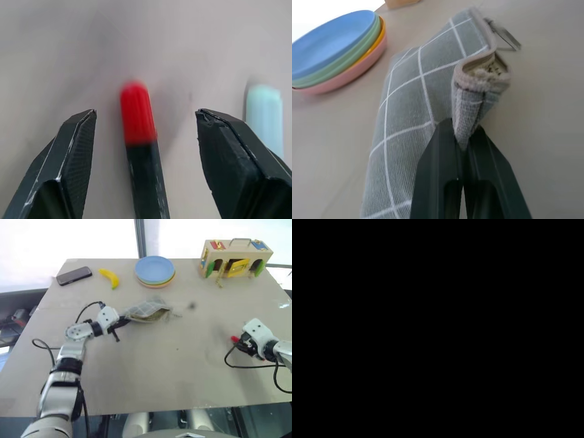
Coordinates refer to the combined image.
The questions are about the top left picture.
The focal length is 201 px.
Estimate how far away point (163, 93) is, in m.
0.130
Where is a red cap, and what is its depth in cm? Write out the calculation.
Position in the image: (135, 113)
Opposite edges: (130, 81), (141, 144)
Span in pixels = sqrt((141 - 130)^2 + (144 - 81)^2) = 64 px
Real span: about 3.8 cm
Depth = focal length * real span / span in pixels = 201 * 3.8 / 64 = 11.9 cm
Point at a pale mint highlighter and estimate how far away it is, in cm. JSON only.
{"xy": [265, 117], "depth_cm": 15.6}
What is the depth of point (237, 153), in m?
0.062
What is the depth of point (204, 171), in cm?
8.8
